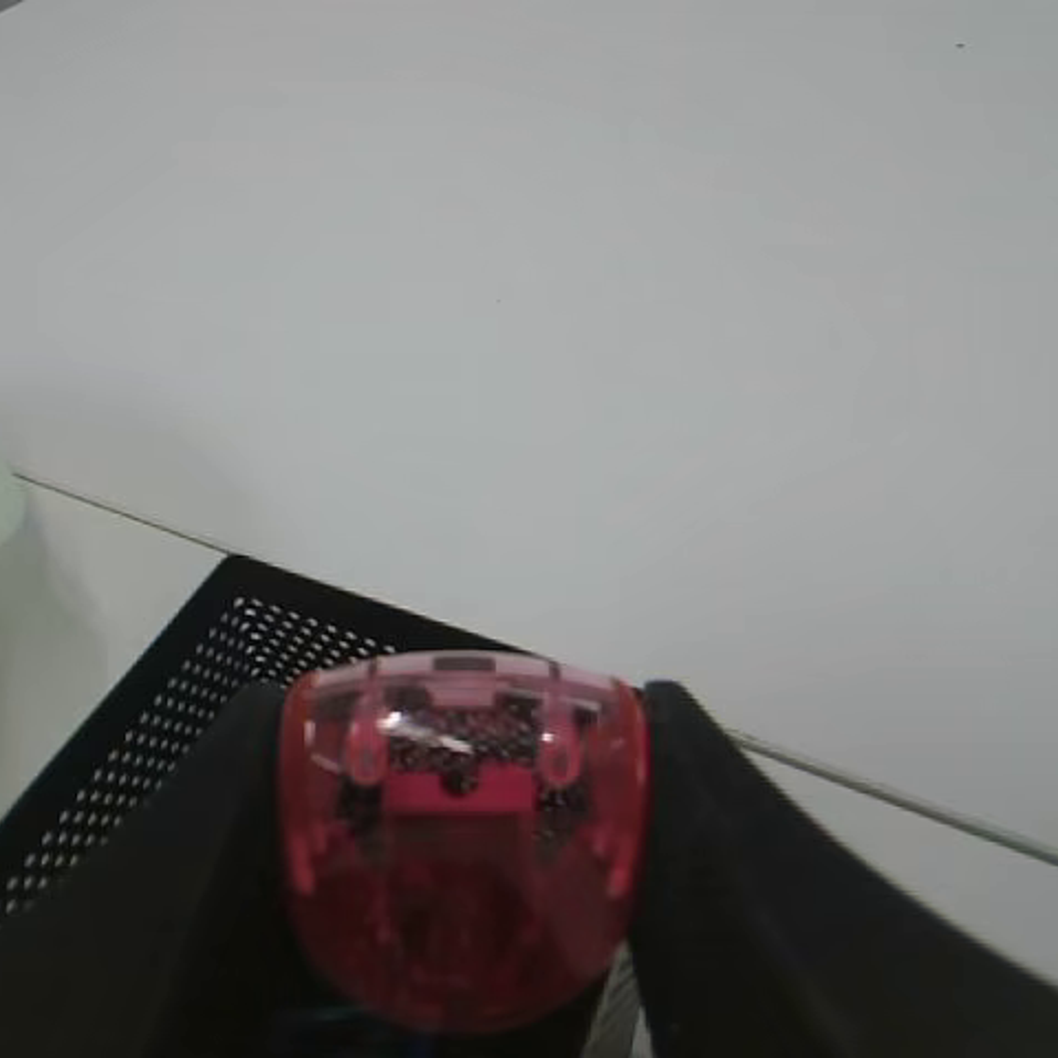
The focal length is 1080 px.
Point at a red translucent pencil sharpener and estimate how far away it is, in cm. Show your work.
Pixel: (461, 847)
Edges: (283, 841), (640, 841)
Apparent size = 640 − 283 = 357 px
True size ≈ 3.2 cm
Distance from the camera = focal length × true size / apparent size = 1080 × 3.2 / 357 = 9.7 cm
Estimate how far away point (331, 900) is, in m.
0.10
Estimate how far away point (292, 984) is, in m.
0.11
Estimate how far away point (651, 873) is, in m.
0.10
